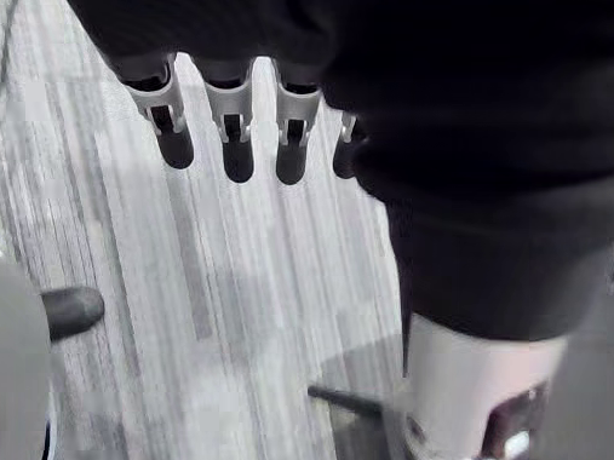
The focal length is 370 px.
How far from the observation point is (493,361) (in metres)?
0.075

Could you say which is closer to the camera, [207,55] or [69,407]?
[207,55]

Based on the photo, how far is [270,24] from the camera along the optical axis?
0.065 meters

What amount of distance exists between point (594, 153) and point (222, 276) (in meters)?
0.685

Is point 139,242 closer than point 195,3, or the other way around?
point 195,3

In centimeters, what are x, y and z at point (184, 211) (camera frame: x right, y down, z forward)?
(-22.3, -3.4, 66.8)

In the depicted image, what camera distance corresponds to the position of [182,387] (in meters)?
0.639

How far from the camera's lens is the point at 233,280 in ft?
2.326

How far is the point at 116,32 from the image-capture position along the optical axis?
0.077 m

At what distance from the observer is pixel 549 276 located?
0.061m

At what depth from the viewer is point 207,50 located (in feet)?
0.254

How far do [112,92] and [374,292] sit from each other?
69.0 centimetres

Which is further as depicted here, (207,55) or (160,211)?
(160,211)

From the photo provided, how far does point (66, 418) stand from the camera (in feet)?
1.792

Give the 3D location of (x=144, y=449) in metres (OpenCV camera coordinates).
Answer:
(-0.263, 0.356, 0.597)

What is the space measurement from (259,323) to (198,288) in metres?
0.146

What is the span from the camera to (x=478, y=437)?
0.284ft

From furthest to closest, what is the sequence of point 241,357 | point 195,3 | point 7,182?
point 241,357 > point 7,182 > point 195,3

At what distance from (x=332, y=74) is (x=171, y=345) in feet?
2.174

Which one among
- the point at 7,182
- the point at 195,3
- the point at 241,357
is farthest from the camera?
the point at 241,357

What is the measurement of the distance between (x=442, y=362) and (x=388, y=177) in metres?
0.044

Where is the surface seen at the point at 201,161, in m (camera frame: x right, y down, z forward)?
(-0.200, -0.129, 0.693)

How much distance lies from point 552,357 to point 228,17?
93 mm
